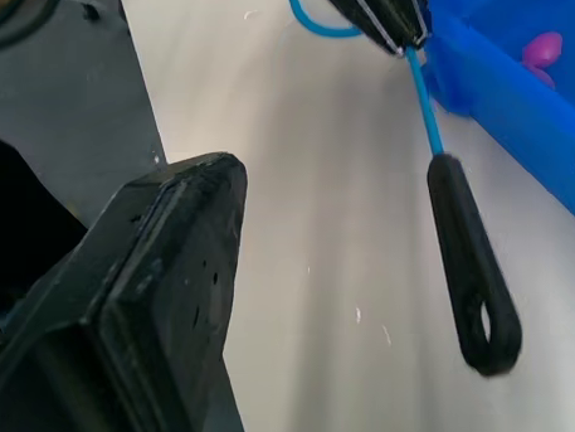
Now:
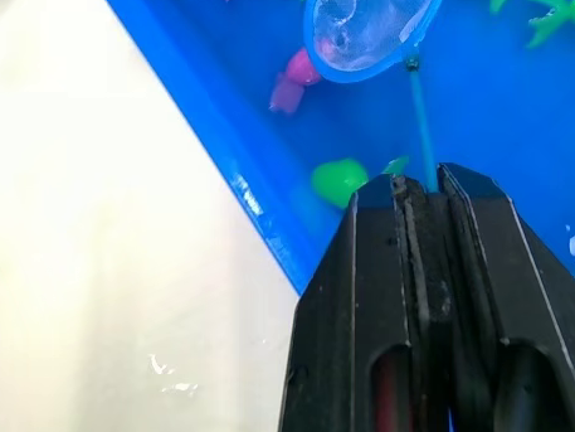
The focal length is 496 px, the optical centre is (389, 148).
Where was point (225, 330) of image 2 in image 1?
out of view
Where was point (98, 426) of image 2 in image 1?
out of view
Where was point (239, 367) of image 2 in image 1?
out of view
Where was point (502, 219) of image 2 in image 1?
on the gripper
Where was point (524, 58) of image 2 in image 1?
out of view
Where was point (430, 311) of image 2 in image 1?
on the gripper
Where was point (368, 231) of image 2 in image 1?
on the gripper
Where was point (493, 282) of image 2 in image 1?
on the gripper
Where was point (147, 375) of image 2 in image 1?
out of view
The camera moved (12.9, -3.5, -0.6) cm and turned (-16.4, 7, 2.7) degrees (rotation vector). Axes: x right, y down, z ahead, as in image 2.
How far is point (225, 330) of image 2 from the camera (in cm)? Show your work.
Same point in image 1: out of view, so can't triangulate
Depth ≈ 21.7 cm
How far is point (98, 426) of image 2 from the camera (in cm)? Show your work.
Same point in image 1: out of view, so can't triangulate
Depth ≈ 21.9 cm
